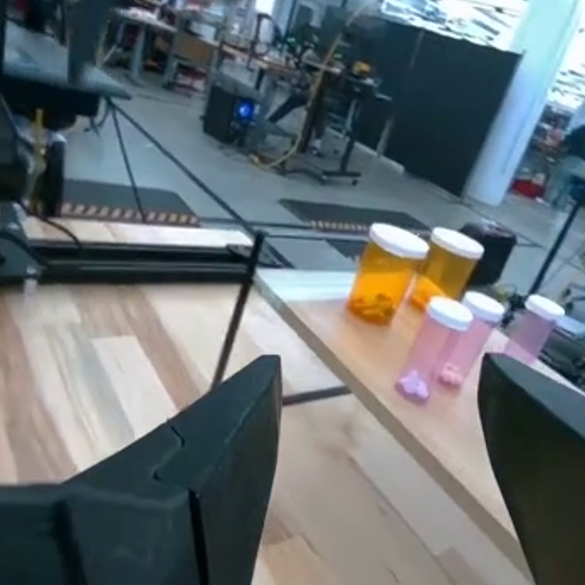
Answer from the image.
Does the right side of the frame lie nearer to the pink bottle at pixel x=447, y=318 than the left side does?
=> yes
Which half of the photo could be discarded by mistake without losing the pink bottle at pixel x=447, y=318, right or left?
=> left
